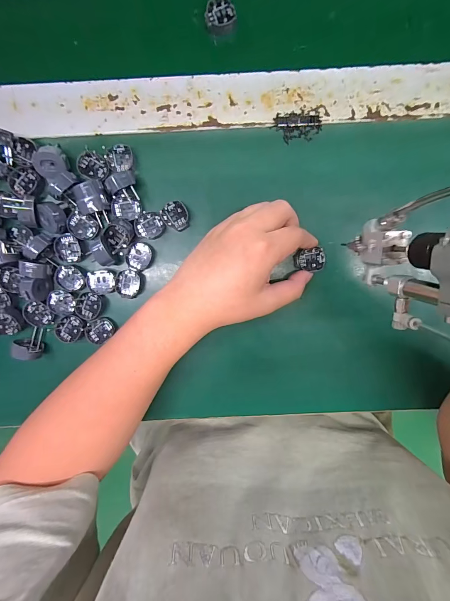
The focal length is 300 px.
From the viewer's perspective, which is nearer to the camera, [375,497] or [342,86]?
[375,497]

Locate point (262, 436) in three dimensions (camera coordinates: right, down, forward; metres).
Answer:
(0.043, 0.154, 0.340)

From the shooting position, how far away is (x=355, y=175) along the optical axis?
296 mm

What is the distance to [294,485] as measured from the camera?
0.909ft

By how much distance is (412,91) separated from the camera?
28.4cm

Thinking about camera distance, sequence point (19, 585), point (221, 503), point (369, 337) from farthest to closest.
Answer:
point (369, 337), point (221, 503), point (19, 585)

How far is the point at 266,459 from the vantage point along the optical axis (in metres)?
0.307

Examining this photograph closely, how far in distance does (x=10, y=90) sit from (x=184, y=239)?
21.5 centimetres

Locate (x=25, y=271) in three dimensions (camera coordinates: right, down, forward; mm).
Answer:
(-191, -28, 287)

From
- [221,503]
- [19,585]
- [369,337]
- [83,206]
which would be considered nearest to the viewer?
[19,585]

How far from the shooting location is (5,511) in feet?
0.754

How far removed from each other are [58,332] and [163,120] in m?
0.235

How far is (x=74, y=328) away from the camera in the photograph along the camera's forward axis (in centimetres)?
30.9

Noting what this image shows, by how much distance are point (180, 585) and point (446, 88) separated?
0.461 metres

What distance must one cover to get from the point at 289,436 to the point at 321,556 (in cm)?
13.4

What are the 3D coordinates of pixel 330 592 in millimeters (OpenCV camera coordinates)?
(65, 181, 186)

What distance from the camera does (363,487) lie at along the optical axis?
27.1 cm

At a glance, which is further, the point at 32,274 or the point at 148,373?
the point at 32,274

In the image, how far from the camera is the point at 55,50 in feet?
2.309

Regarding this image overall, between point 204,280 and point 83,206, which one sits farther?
point 83,206

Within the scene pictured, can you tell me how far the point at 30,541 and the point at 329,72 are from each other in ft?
1.505

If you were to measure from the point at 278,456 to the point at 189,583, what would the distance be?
0.145 m

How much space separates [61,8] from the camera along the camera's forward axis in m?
0.702
